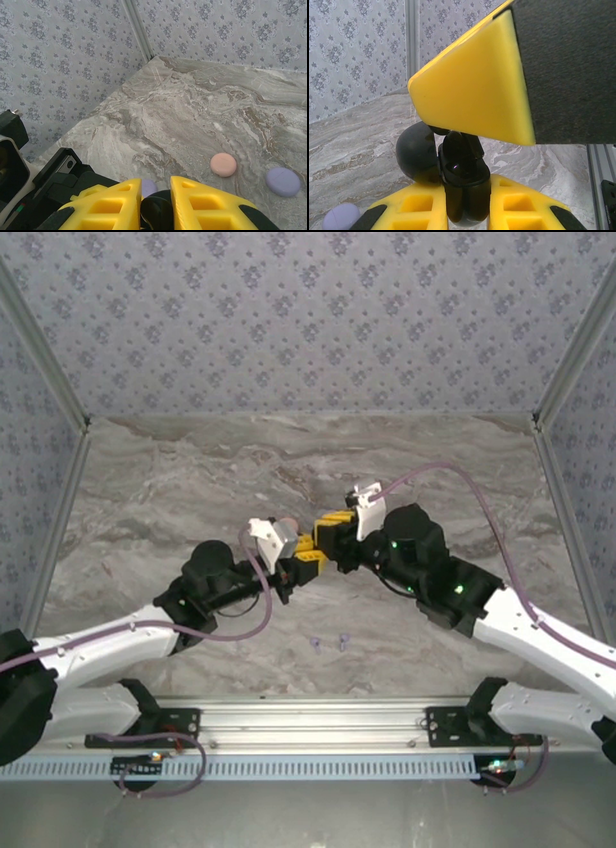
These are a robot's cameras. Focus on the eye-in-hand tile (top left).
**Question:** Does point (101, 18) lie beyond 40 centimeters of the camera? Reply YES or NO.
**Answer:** YES.

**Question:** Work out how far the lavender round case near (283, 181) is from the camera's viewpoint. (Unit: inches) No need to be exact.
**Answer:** 12 inches.

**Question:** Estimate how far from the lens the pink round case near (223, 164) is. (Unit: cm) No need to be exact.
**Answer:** 37 centimeters.

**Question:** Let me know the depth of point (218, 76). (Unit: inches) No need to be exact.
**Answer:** 23 inches.

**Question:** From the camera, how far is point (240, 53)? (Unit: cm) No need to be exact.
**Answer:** 59 centimeters.

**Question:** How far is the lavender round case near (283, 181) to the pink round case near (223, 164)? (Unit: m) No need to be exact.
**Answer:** 0.10 meters.

